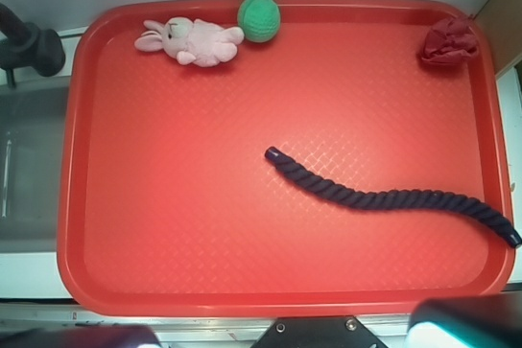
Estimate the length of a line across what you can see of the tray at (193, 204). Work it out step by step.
Physical size ≈ 41.0 cm
Edge pixels: (63, 157), (505, 157)
Size in the image = 505 - 63 = 442 px
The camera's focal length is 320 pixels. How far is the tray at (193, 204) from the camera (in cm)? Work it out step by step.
Distance from the camera = focal length × physical size / size in the image = 320 × 41.0 / 442 = 29.7 cm
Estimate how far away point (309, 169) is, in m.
0.295
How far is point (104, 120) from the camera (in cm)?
29.3
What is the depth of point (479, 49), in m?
0.296
